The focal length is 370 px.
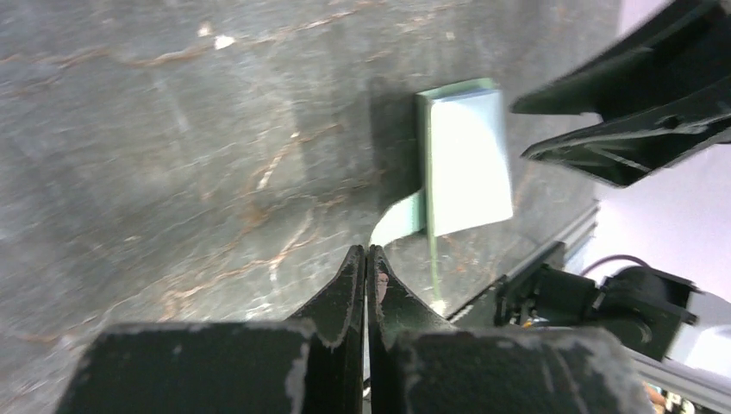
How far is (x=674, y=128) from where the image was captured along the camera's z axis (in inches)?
8.26

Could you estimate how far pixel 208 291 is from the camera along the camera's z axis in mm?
160

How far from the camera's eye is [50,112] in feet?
0.370

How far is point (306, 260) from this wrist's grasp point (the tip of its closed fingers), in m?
0.058

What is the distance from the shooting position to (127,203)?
5.19 inches

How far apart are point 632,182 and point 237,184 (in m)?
0.261

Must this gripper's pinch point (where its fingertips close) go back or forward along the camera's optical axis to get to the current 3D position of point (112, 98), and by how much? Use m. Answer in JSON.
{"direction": "back", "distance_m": 0.026}

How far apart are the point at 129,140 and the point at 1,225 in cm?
4.3

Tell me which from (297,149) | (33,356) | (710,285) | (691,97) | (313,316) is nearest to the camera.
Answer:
(313,316)

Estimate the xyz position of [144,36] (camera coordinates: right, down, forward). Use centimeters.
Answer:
(-7.8, -5.9, 12.7)

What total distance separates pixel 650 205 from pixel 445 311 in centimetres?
51.4

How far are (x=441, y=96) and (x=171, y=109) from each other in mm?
174

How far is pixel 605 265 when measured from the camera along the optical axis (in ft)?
2.274

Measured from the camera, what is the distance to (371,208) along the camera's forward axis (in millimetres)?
226

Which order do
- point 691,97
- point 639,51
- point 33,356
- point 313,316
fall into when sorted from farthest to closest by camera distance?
point 639,51 > point 691,97 > point 33,356 > point 313,316

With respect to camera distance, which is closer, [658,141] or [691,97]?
[691,97]

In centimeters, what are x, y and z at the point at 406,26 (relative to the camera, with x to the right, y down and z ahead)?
(2.1, -10.8, 22.0)

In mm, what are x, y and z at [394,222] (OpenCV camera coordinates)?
(15, 9, 245)

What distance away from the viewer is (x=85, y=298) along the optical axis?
0.421 ft

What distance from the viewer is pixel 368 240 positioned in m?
0.230

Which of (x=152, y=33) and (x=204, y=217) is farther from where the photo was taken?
(x=204, y=217)

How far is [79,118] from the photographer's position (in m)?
0.118

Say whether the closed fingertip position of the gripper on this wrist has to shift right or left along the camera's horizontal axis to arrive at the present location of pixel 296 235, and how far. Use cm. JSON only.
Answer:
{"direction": "left", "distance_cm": 3.6}

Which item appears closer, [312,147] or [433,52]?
[312,147]

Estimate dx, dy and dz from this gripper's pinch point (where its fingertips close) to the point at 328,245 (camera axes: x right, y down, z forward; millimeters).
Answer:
(-22, 2, 57)

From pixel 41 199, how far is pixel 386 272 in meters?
0.109

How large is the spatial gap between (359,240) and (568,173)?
0.401 metres
